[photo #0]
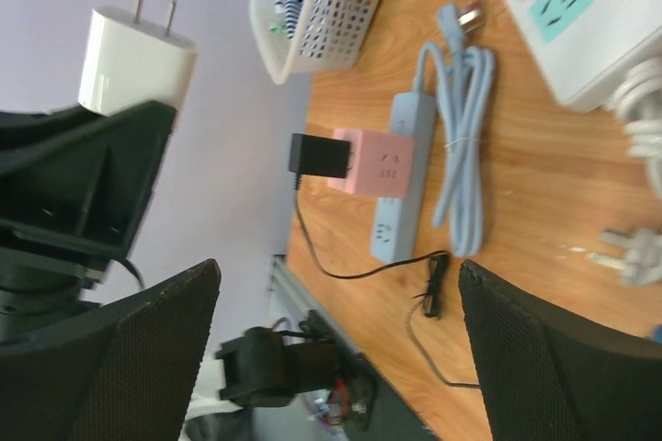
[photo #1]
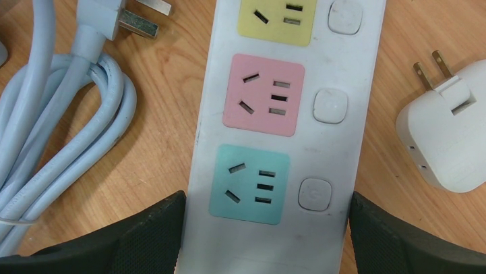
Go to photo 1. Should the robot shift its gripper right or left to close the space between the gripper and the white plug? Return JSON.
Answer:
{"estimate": "right"}
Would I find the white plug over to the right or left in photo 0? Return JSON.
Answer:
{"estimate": "left"}
